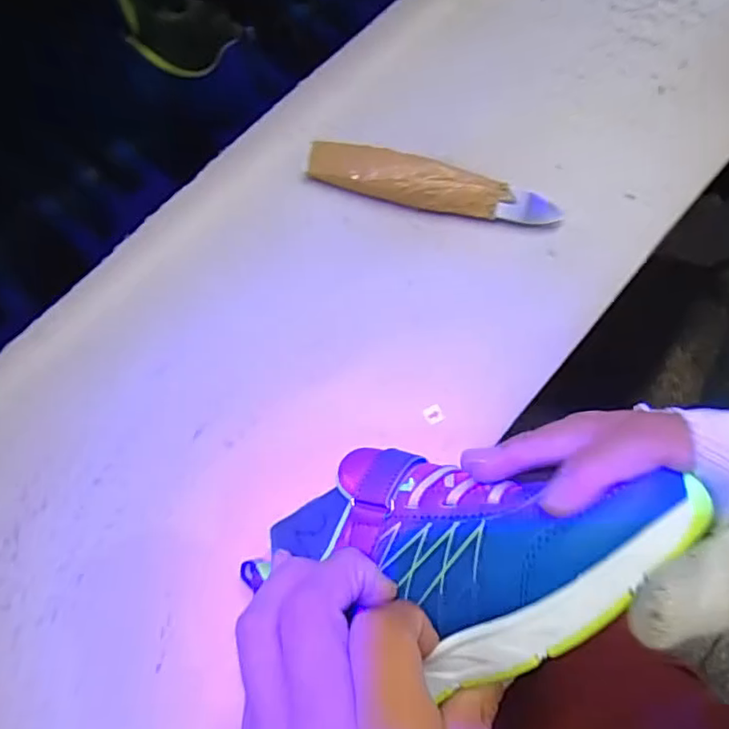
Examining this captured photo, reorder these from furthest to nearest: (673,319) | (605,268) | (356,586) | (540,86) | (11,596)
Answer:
1. (673,319)
2. (540,86)
3. (605,268)
4. (11,596)
5. (356,586)

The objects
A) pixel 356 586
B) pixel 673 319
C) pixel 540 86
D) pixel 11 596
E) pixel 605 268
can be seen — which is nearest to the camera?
pixel 356 586

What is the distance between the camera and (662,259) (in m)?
1.16

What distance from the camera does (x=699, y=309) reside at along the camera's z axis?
1153 mm

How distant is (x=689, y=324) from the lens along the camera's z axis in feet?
3.85

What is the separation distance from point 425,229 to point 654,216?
0.499ft

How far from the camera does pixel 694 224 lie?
112.8cm

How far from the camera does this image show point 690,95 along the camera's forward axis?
0.41 m

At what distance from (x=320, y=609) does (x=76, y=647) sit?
17.5 cm

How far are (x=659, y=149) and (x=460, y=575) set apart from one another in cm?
33.1

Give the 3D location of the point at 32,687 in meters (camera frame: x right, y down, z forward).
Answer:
(-0.166, 0.162, 0.289)

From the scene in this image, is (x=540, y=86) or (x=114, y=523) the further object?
(x=540, y=86)

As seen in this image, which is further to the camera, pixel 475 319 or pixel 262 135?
pixel 262 135

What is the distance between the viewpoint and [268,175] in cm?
37.8

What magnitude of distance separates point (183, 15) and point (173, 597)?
38.1 centimetres

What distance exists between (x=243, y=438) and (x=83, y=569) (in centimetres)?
10.7

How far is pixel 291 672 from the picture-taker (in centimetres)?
19.6

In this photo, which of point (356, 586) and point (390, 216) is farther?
point (390, 216)

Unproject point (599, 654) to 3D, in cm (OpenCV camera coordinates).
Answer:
(17.3, 21.3, 42.4)

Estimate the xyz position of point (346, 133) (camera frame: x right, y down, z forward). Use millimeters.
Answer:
(-13, -157, 390)

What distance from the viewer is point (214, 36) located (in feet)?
1.36

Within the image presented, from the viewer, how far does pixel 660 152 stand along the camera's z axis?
39.2cm

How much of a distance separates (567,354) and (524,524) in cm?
15.4
